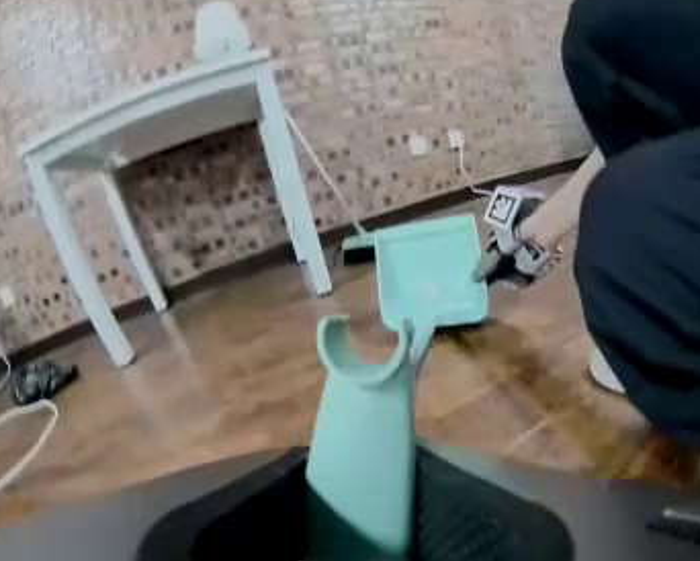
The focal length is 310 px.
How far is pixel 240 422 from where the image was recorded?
51.4 cm

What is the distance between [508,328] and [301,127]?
48.17 inches

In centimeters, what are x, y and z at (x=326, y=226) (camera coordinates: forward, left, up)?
(149.9, 11.4, 26.8)

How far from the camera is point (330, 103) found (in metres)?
1.35

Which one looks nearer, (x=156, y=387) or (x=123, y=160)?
(x=156, y=387)

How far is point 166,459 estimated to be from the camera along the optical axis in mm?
443

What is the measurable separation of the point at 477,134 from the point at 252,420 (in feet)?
5.90

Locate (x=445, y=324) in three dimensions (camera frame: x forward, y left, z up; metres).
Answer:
(0.646, -0.204, -0.093)

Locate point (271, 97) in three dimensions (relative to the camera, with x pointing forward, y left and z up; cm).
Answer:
(78.5, 21.5, 51.9)

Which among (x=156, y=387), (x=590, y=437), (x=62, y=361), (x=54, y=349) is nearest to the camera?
(x=590, y=437)

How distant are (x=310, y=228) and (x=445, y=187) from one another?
3.357 ft

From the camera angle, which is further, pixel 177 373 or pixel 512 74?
pixel 512 74

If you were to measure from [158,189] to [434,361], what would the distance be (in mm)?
1326

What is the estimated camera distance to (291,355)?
69.9cm

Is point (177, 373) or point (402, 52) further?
point (402, 52)

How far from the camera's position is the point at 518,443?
1.204ft

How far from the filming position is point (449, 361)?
1.843 feet

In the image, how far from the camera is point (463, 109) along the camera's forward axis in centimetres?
155.4

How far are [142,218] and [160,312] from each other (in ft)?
1.45

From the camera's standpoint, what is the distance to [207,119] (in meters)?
0.98

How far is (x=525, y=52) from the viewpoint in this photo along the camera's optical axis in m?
1.56

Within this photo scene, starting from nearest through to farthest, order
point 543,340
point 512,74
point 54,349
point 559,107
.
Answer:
1. point 543,340
2. point 54,349
3. point 512,74
4. point 559,107

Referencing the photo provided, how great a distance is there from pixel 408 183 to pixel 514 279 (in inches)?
44.47
